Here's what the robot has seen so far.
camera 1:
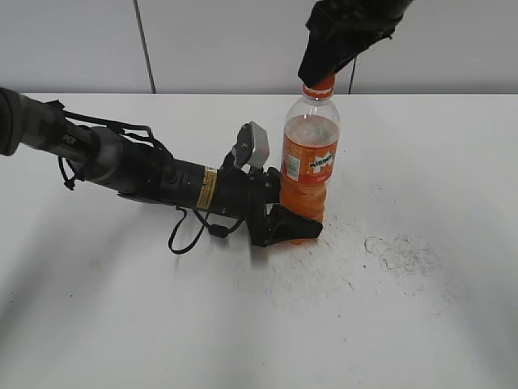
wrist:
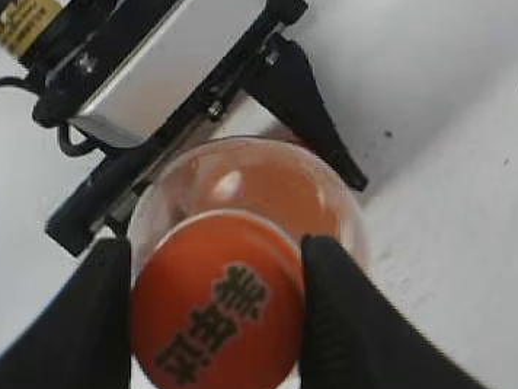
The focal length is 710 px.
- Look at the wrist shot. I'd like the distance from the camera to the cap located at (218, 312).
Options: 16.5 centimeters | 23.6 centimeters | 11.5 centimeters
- 11.5 centimeters
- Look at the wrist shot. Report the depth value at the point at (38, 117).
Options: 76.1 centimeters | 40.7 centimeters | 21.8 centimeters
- 21.8 centimeters
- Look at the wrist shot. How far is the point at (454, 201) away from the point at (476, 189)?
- 1.1 centimeters
